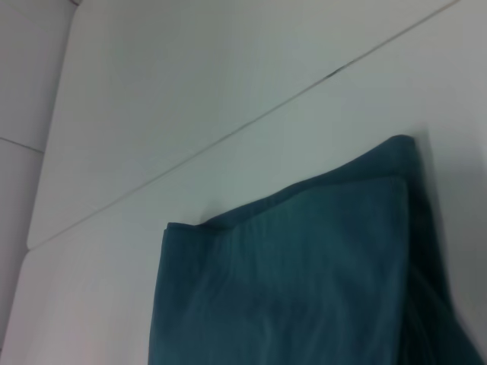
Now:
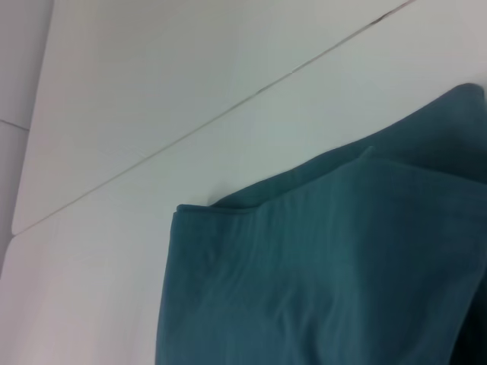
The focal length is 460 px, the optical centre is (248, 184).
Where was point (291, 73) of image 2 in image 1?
[270, 115]
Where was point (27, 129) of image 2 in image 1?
[42, 152]
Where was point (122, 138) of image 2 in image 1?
[127, 163]
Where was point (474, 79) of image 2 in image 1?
[405, 130]
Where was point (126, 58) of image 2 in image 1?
[134, 92]
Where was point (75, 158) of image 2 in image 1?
[85, 180]
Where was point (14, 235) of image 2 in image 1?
[29, 249]
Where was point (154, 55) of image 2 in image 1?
[158, 91]
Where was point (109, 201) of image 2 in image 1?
[113, 219]
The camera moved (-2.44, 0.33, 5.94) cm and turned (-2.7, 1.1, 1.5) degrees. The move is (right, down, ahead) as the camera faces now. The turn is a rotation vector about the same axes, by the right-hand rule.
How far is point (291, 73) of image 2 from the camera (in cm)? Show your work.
In image 1: (270, 115)
Lens distortion: small
Without the rotation = (270, 115) rotated by (2.7, -1.1, -1.5) degrees = (259, 92)
Parallax in x = 259 - 291 = -32 px
Pixels from centre = 259 - 248 = 11 px
Depth = (focal length * move right - pixels from centre * move ahead) / parallax = (460 * (-2.44) - 11 * 5.94) / (-32) = (-1122.4 - 65.34) / (-32) = -1187.74 / (-32) = 37.1 cm
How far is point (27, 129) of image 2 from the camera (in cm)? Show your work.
In image 1: (42, 152)
Lens distortion: small
Without the rotation = (42, 152) rotated by (2.7, -1.1, -1.5) degrees = (29, 135)
Parallax in y = 135 - 129 = 6 px, too small to triangulate
Estimated depth ≈ 84.4 cm
